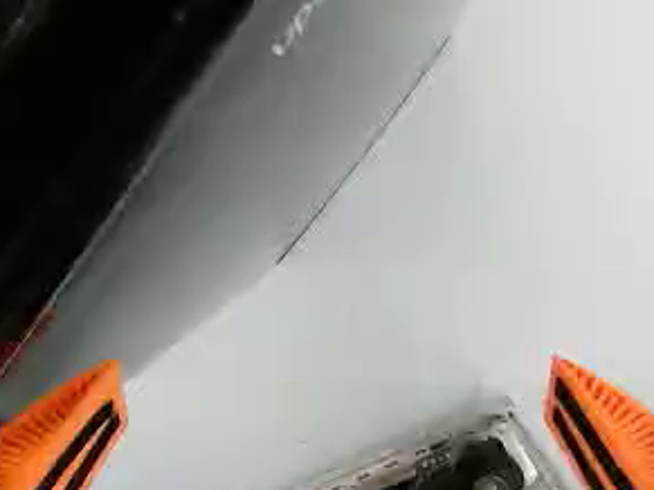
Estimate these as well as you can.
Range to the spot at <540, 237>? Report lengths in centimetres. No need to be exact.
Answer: Looks like 86 centimetres.
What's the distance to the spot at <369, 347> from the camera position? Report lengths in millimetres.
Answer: The depth is 895 millimetres.
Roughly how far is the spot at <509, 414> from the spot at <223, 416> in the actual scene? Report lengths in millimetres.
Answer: Close to 470 millimetres.
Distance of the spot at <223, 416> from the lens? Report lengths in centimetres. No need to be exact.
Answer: Estimated at 92 centimetres.
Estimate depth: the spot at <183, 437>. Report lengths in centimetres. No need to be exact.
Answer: Looks like 93 centimetres.
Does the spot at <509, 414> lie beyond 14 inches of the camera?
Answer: Yes
